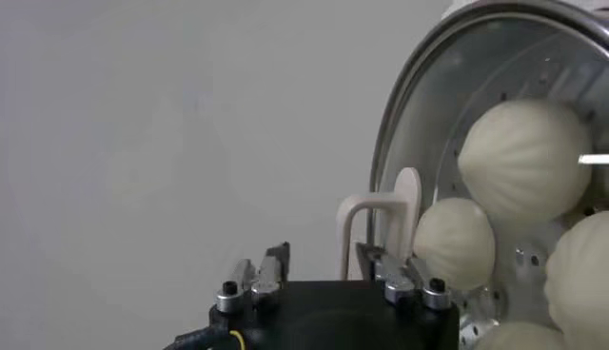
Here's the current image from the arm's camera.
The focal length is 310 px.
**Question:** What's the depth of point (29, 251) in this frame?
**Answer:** 48.0 cm

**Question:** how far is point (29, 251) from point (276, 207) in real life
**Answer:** 38.5 cm

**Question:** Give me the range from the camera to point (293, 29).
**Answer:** 49.8 cm

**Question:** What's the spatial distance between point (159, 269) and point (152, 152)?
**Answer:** 18.7 cm

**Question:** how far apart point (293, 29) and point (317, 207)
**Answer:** 28.9 cm

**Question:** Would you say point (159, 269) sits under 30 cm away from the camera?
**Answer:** no

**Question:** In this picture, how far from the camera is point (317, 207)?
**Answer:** 51.6 cm

